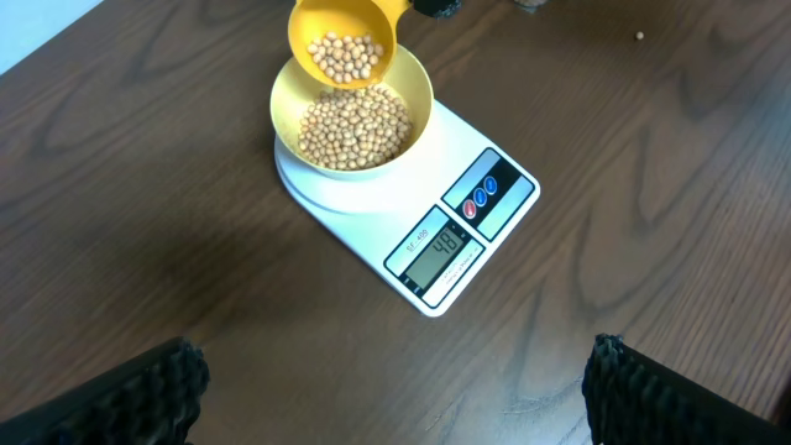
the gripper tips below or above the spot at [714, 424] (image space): Above
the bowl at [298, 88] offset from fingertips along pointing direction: 26 centimeters
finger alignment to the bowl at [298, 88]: Left by 8 centimeters / up by 3 centimeters
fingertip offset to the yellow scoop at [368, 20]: Left by 2 centimeters / up by 8 centimeters / forward by 20 centimeters
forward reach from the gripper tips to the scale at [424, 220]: 22 centimeters
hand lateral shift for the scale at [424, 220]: Right by 2 centimeters
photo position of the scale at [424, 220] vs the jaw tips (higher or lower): Higher
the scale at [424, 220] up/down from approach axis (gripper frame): Down by 7 centimeters
